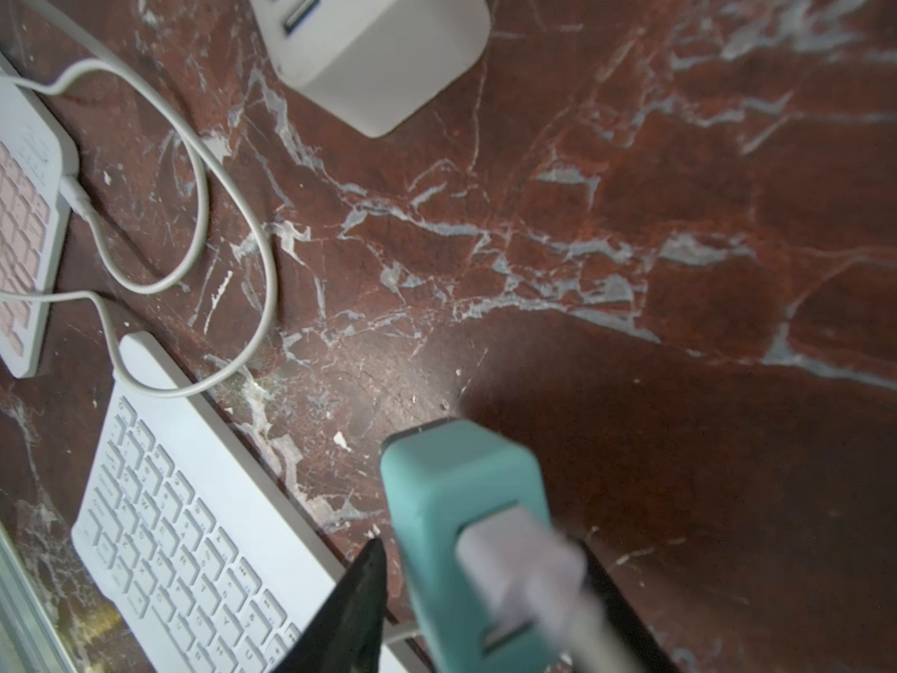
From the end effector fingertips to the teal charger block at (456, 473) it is 0.037 meters.
